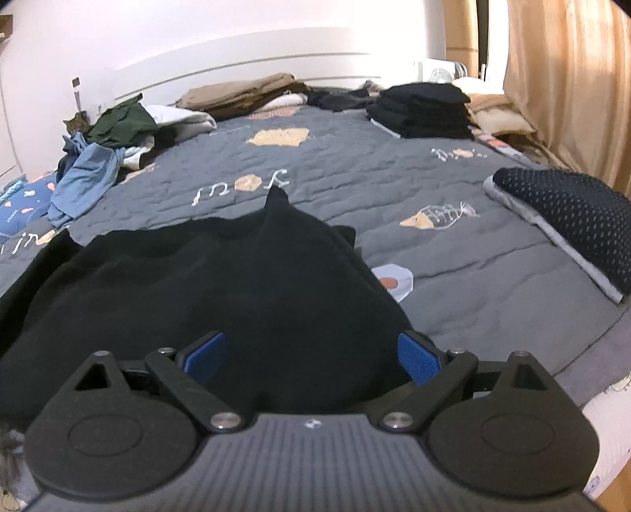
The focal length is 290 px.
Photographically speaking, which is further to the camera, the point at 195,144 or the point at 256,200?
the point at 195,144

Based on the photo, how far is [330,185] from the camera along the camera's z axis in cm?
53.0

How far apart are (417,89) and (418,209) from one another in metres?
0.548

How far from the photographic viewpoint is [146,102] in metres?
1.414

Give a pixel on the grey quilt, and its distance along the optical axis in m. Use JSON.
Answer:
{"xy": [455, 243], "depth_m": 0.351}

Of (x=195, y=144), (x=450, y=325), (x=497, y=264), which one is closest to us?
(x=450, y=325)

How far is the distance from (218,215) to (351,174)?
0.265 meters

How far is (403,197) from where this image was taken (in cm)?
46.7

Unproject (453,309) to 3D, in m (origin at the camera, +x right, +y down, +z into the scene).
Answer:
(0.136, 0.052, 0.266)

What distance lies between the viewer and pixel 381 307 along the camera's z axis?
7.94 inches

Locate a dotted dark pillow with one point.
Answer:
(568, 221)

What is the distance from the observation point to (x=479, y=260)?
319 mm

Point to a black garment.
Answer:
(204,284)

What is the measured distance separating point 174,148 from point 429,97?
90.2 centimetres

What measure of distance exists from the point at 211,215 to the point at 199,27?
63.20 inches

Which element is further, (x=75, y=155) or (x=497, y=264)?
(x=75, y=155)

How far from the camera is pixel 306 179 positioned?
0.563 meters

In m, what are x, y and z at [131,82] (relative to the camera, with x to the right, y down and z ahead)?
(-1.139, -1.098, 1.331)

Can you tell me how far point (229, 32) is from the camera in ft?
4.330

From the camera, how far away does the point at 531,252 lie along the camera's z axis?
32.3cm
